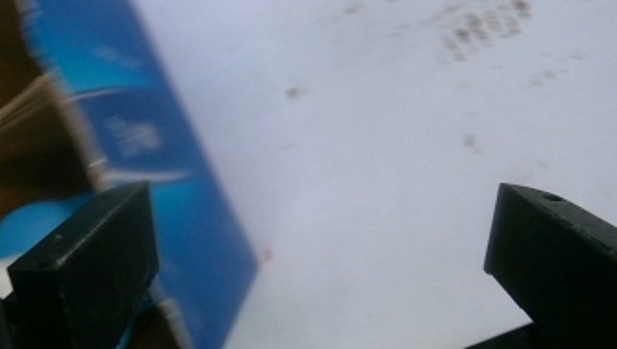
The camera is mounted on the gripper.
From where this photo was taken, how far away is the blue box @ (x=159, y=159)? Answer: Approx. 9.1 inches.
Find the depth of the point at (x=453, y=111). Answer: Approx. 12.6 inches.
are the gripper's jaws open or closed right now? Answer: open, with a wide gap
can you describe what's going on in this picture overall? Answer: it's a blurry close-up of a whitish surface marked with brownish spots and smudges. a cardboard box with a printed blue side takes up the left of the view. dark gripper fingers poke in from the lower left and right.
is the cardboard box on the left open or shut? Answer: it looks open, since you can see into its brown inside.
